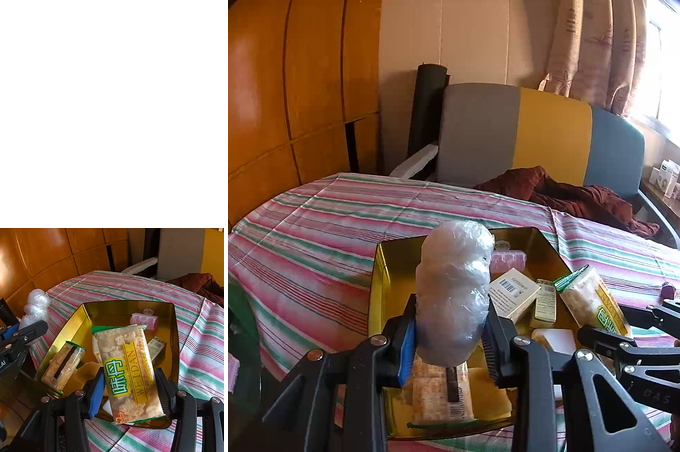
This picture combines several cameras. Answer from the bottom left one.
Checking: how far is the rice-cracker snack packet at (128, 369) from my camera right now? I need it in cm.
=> 10.5
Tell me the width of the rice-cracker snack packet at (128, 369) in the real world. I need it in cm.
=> 4.4
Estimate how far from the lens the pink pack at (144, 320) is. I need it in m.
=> 0.279
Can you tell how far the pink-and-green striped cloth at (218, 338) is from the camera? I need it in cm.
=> 25.5
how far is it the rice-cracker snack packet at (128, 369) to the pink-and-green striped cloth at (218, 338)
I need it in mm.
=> 280
